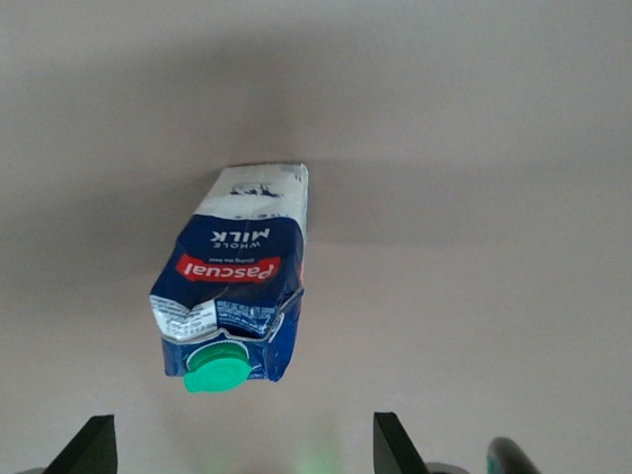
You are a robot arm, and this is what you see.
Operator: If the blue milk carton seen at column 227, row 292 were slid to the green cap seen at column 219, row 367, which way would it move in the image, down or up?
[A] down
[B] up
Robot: A
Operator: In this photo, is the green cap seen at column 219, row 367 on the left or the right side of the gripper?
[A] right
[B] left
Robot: B
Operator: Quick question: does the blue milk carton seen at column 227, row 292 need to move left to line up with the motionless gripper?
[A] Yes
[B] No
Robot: B
